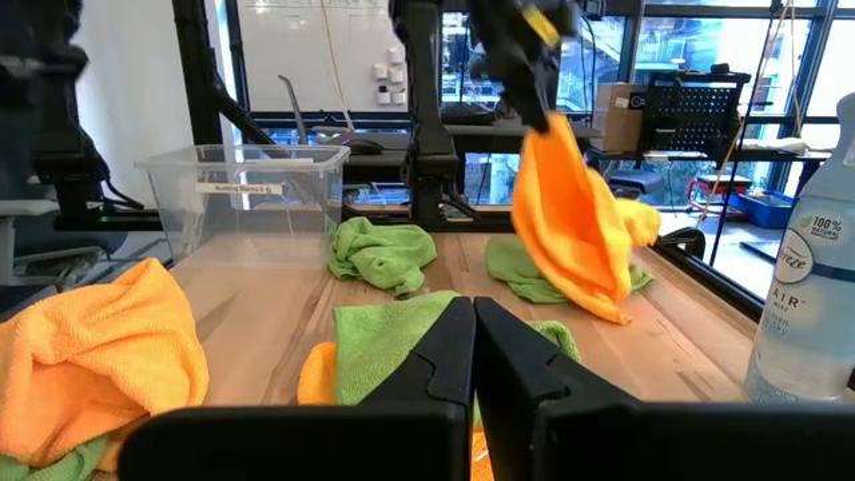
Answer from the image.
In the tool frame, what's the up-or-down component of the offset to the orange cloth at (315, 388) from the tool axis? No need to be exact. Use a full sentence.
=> Looking through the wrist camera, the vertical separation between the gripper's forward line and the orange cloth at (315, 388) is 7 inches down.
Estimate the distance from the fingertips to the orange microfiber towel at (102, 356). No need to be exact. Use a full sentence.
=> The distance from the fingertips to the orange microfiber towel at (102, 356) is 12 inches.
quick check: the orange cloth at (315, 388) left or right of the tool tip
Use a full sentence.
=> Relative to my fingers, the orange cloth at (315, 388) is on my left.
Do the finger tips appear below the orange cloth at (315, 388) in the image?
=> No.
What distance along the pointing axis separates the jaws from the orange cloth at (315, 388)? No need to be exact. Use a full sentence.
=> In the gripper's forward direction, the gap from the tips to the orange cloth at (315, 388) measures 7 inches.
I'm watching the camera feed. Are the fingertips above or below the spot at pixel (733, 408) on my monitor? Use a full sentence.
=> In the image, the fingertips are above the spot at pixel (733, 408).
